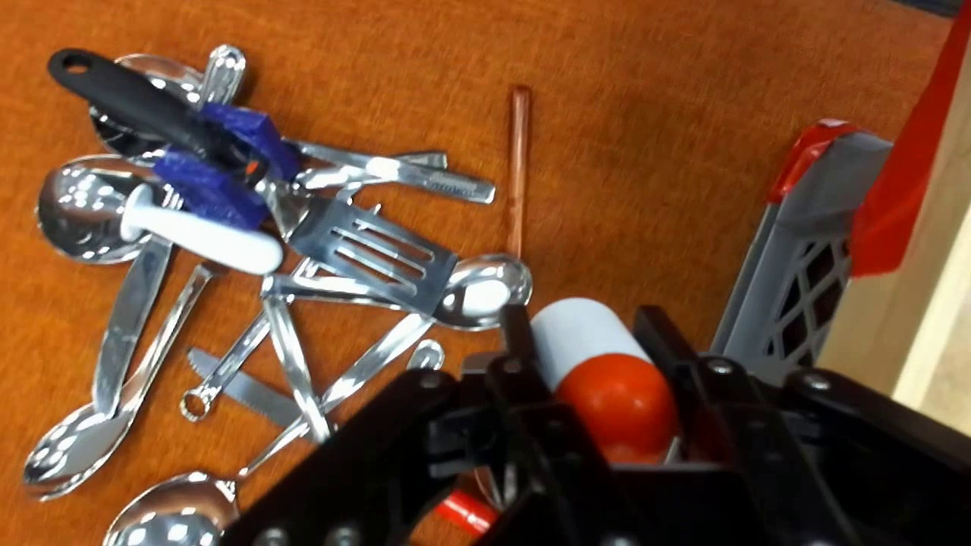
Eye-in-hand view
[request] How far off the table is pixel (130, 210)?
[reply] It's 2.4 centimetres up.
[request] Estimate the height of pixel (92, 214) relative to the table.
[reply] Its height is 2.3 centimetres.
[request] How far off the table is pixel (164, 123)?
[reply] Its height is 5.6 centimetres.
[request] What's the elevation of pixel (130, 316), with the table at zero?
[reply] Its height is 0.0 centimetres.
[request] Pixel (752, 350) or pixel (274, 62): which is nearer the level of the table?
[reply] Pixel (274, 62) is lower.
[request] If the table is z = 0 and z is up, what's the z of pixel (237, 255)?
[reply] It's 1.6 centimetres up.
